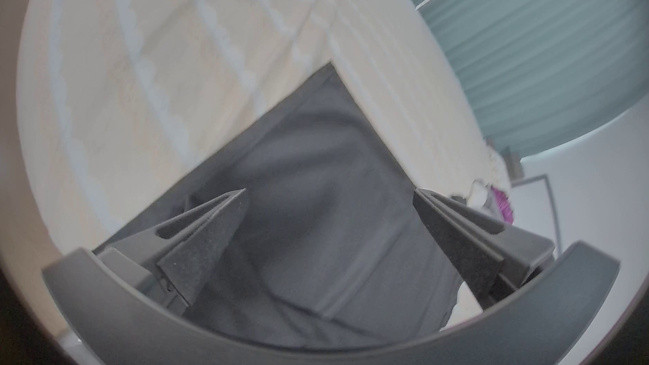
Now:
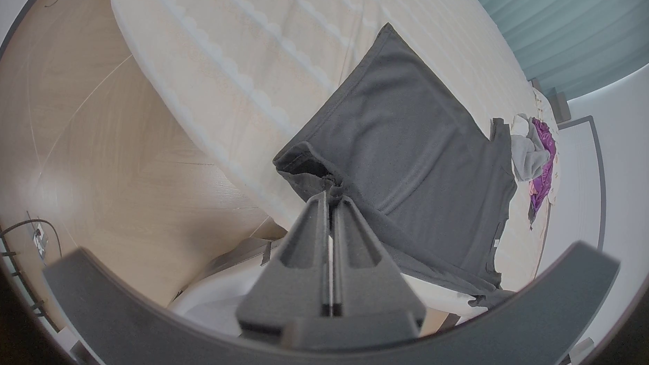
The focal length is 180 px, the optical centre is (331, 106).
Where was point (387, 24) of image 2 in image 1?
[329, 64]
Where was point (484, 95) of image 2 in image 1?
[443, 164]
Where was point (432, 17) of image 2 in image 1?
[396, 65]
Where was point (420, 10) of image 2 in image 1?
[382, 53]
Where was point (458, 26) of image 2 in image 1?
[423, 79]
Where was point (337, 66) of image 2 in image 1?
[213, 121]
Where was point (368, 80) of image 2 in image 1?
[265, 155]
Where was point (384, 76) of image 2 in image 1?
[298, 148]
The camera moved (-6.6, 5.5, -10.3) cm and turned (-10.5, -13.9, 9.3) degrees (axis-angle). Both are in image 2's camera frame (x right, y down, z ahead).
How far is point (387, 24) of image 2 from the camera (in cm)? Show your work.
Match in image 1: (329, 64)
Lens distortion: too large to triangulate
Estimated depth ≈ 31.2 cm
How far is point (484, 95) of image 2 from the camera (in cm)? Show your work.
Match in image 1: (443, 164)
Lens distortion: too large to triangulate
Estimated depth ≈ 42.5 cm
